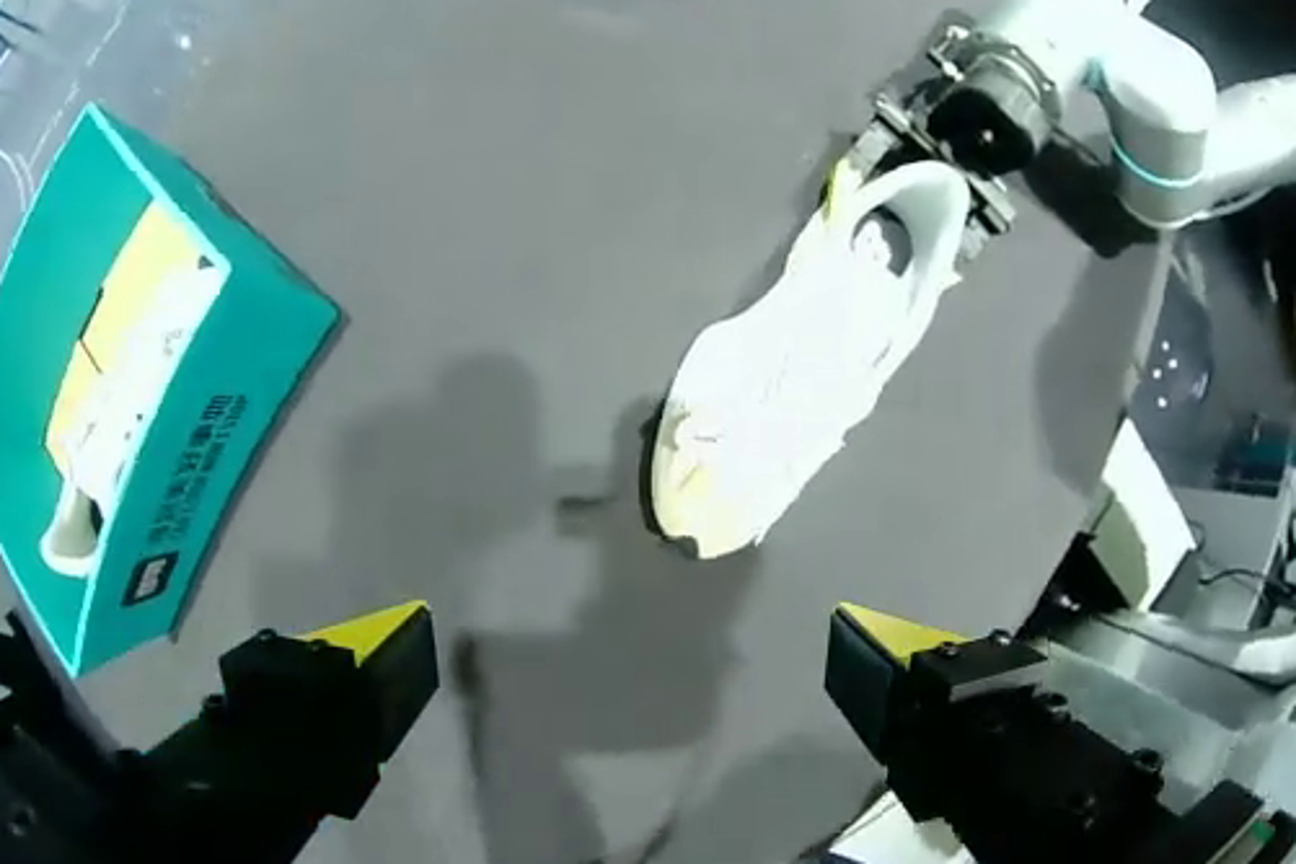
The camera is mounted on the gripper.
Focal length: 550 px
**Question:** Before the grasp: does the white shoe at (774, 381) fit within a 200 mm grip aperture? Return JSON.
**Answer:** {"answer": true}

